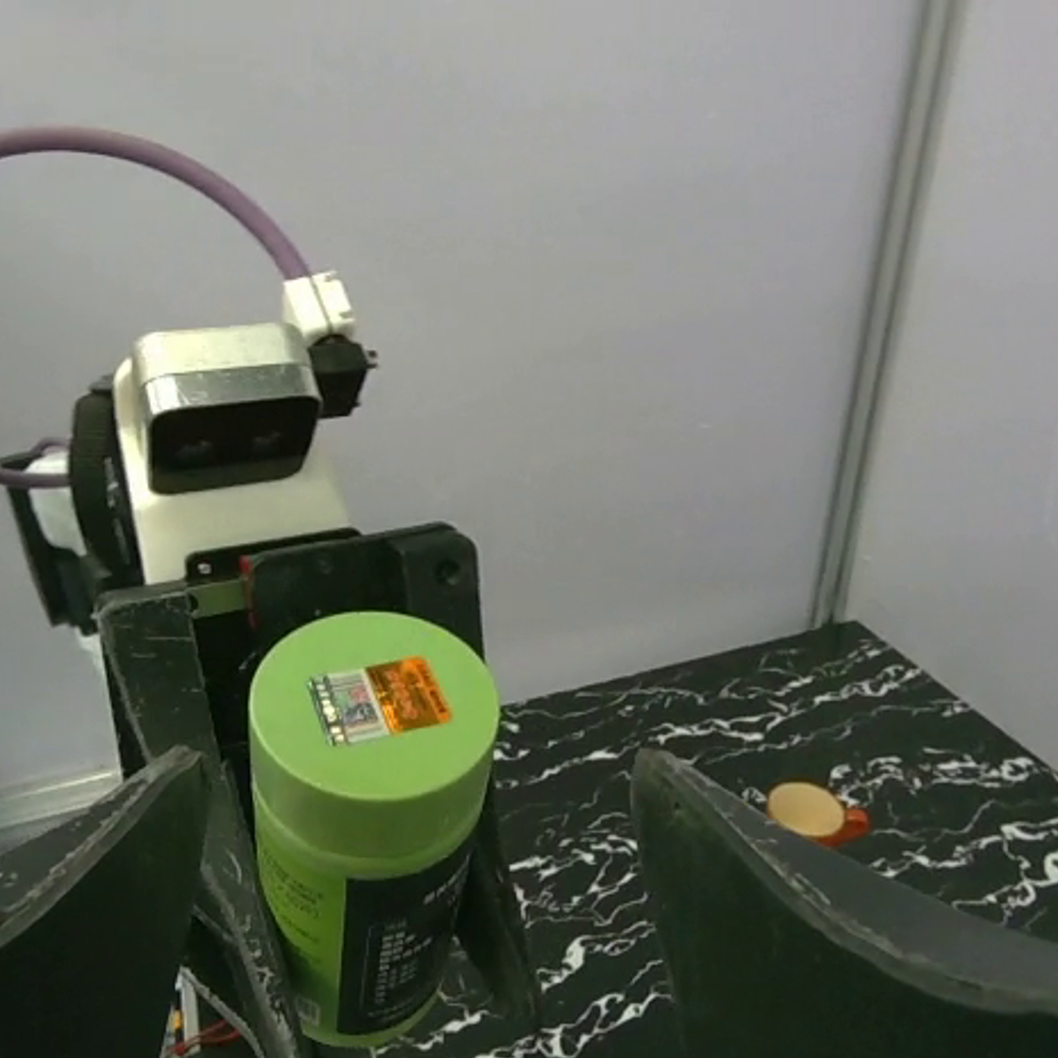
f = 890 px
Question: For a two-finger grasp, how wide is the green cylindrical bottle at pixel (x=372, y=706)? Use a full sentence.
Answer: The green cylindrical bottle at pixel (x=372, y=706) is roughly 1.7 inches across.

